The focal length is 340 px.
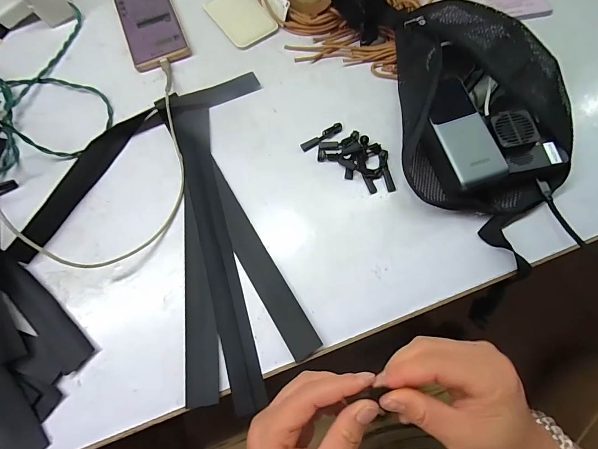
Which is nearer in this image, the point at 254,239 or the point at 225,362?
the point at 225,362

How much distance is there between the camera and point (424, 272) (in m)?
0.356

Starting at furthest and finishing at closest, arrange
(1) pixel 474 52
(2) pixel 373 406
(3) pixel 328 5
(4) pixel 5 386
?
(3) pixel 328 5 → (1) pixel 474 52 → (4) pixel 5 386 → (2) pixel 373 406

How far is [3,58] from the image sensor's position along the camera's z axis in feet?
1.602

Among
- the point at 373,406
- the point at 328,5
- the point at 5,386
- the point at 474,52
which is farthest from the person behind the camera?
the point at 328,5

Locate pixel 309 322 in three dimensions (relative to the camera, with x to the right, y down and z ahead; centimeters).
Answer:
(1.1, 9.6, 34.0)

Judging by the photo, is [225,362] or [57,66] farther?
[57,66]

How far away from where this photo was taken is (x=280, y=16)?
45.8 cm

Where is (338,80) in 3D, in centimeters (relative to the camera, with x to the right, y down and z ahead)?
(5.2, -18.9, 43.8)

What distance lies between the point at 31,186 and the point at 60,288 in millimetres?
138

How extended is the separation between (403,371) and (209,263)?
0.220 metres

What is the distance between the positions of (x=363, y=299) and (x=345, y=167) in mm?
150

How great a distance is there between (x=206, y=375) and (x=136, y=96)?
1.142ft

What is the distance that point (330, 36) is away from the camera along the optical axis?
1.506 ft

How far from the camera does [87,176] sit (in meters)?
0.399

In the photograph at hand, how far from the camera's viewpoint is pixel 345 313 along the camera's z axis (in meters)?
0.348

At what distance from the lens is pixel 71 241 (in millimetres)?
378

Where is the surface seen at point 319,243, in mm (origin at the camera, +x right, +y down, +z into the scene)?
(23, 20, 371)

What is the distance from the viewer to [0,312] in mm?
341

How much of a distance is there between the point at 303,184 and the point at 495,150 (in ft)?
0.676

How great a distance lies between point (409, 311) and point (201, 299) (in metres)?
0.210

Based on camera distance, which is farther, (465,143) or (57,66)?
(57,66)

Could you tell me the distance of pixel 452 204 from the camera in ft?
1.182
